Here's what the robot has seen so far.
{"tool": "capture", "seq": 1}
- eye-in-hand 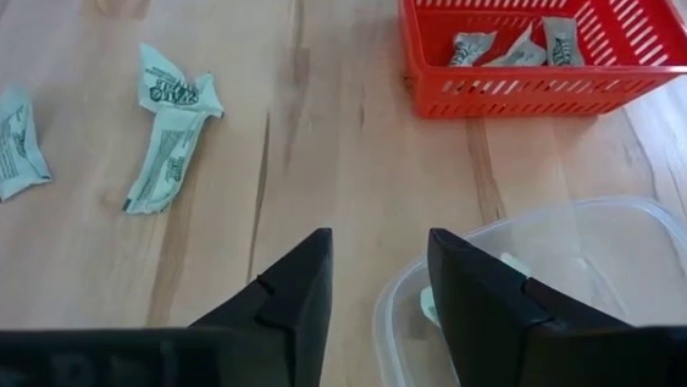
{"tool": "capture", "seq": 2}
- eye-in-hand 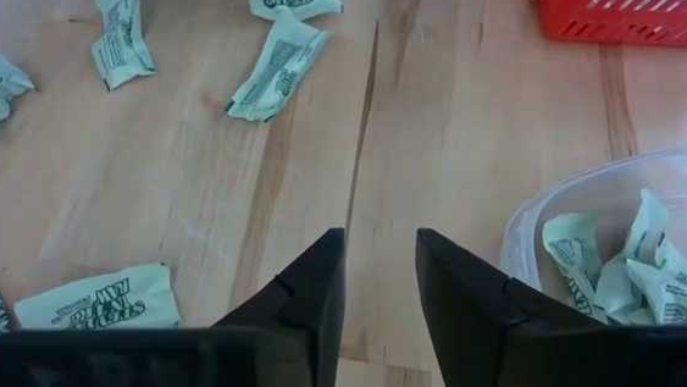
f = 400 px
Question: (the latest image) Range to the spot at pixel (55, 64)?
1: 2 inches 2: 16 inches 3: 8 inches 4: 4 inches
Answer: 3

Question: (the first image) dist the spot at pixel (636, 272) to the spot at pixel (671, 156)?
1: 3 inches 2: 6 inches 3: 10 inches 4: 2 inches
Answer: 1

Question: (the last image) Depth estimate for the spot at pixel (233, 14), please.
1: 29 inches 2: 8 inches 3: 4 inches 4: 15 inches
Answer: 2

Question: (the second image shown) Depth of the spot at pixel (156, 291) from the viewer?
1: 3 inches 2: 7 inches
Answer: 2

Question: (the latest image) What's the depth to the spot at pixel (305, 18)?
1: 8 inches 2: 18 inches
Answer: 1

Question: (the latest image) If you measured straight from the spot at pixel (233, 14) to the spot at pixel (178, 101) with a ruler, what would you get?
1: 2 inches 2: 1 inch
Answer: 1

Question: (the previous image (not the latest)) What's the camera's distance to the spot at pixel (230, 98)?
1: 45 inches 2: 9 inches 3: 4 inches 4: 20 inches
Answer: 2

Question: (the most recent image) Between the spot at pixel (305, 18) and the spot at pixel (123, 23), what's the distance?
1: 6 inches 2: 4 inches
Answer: 2

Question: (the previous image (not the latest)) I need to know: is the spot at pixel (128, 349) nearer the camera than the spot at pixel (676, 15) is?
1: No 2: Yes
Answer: 2

